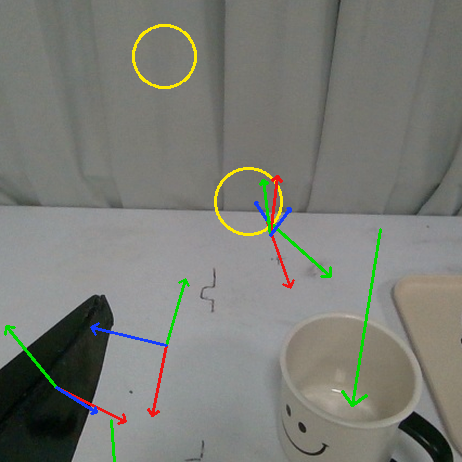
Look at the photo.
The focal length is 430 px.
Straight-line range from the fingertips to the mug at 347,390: 32.2 cm.
